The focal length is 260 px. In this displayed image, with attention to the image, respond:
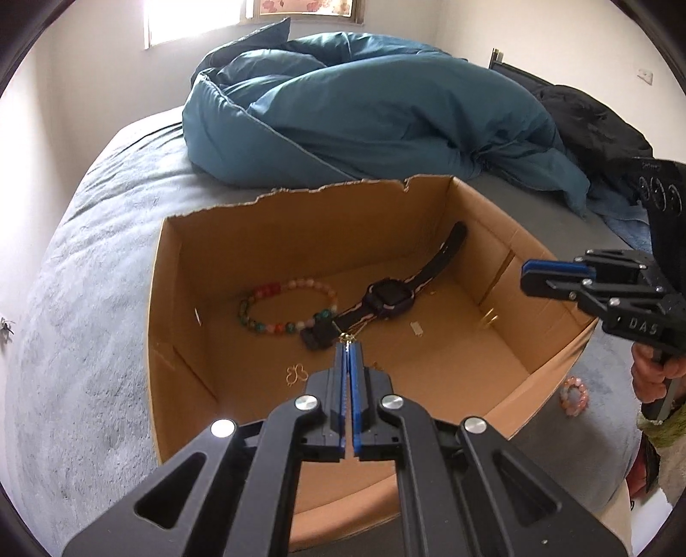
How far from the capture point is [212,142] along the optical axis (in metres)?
0.384

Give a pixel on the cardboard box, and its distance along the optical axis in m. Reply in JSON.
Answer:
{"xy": [274, 214], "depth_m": 0.217}

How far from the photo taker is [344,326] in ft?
0.789

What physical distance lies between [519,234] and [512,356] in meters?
0.130

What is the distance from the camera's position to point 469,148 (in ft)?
1.676

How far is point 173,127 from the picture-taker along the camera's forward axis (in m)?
0.584

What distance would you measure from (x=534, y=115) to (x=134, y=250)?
94.0 cm

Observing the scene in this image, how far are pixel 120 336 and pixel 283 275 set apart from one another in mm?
197

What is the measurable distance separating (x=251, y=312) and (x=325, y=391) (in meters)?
0.185

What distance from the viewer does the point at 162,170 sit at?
445 mm

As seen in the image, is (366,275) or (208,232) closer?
(208,232)

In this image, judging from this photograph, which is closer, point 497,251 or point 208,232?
point 208,232

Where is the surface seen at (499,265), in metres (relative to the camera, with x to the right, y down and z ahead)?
(0.160, -0.025, 0.238)

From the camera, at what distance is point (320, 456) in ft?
0.213

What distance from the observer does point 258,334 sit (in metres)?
0.234

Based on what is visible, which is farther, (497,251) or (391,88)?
(391,88)

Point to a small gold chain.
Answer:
(348, 338)

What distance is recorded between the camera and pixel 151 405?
3.42 inches

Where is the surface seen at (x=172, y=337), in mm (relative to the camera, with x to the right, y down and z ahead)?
(-107, 30, 139)
